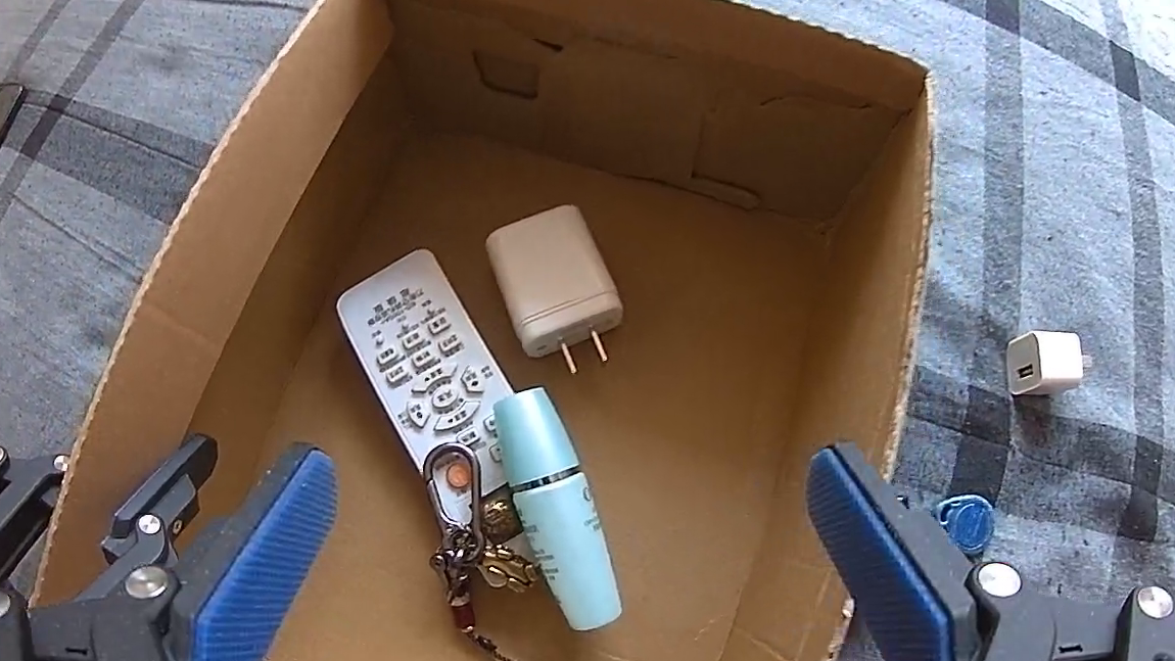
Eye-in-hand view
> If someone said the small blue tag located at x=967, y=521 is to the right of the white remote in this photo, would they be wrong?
no
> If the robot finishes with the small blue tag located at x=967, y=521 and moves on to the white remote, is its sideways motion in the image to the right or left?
left
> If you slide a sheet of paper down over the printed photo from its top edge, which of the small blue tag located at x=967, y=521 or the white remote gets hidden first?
the white remote
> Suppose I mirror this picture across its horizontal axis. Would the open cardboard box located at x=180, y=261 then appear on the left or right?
left
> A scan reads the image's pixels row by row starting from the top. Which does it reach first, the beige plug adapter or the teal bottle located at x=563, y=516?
the beige plug adapter
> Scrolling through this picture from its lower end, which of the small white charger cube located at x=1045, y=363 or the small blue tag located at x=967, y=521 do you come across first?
the small blue tag
